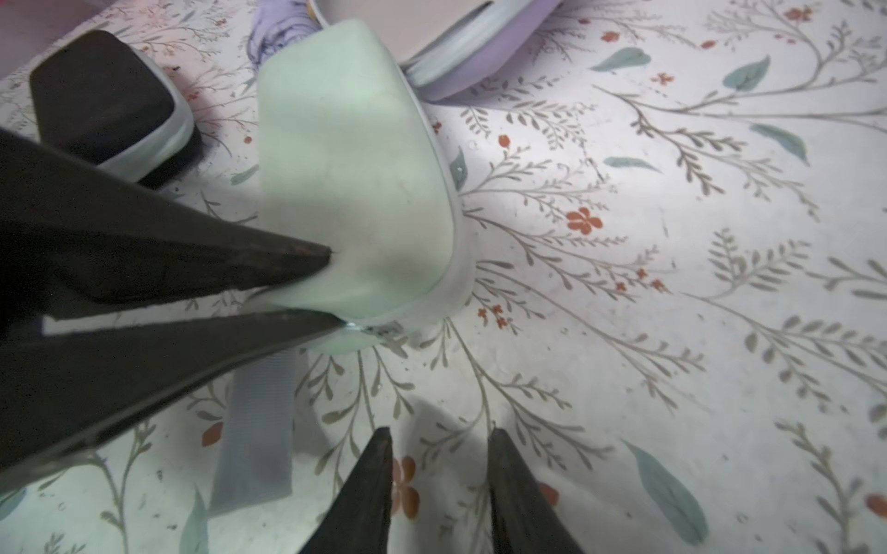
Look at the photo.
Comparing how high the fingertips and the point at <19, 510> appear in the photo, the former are higher.
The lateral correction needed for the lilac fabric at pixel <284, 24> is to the left.
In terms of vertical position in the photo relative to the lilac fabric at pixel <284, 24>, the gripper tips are further down.
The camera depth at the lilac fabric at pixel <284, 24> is 192 millimeters.
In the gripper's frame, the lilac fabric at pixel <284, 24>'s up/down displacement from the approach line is 130 millimeters up.
